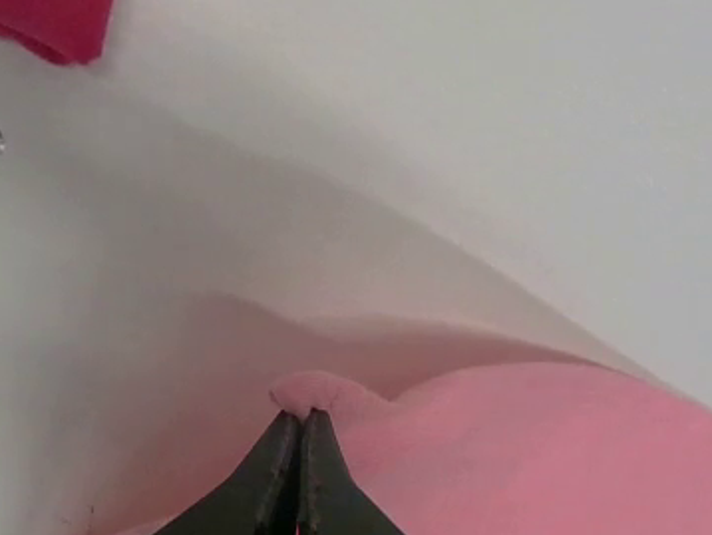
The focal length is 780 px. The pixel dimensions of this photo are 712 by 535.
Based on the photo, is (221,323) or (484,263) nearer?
(221,323)

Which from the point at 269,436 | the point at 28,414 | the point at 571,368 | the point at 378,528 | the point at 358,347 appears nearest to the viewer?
the point at 378,528

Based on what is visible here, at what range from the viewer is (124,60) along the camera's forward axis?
0.180 m

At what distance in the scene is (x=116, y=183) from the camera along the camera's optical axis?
0.600ft

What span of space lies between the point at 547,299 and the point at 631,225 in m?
0.038

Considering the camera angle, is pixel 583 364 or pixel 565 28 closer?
pixel 565 28

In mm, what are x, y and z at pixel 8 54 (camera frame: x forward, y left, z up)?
(169, 74, 45)

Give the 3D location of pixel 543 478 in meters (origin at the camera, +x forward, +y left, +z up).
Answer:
(0.258, -0.063, -0.070)

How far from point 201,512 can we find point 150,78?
0.391 ft

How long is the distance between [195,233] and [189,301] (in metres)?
0.017

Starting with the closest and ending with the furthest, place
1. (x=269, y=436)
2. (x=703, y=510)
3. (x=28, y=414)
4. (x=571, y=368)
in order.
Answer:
(x=269, y=436), (x=28, y=414), (x=571, y=368), (x=703, y=510)

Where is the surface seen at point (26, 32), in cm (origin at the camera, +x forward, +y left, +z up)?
(15.7, 6.5, 4.6)

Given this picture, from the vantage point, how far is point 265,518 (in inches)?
3.63

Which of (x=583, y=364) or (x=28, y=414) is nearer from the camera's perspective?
(x=28, y=414)

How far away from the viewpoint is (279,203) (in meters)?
0.202

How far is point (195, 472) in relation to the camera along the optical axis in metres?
0.204

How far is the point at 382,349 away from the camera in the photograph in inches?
8.75

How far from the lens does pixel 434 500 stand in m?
0.238

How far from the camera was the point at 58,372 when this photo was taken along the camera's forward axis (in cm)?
18.4

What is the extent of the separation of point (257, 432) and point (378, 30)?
0.110 m

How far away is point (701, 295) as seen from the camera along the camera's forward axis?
0.276 metres

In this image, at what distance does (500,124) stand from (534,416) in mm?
93

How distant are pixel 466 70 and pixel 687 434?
0.162 m
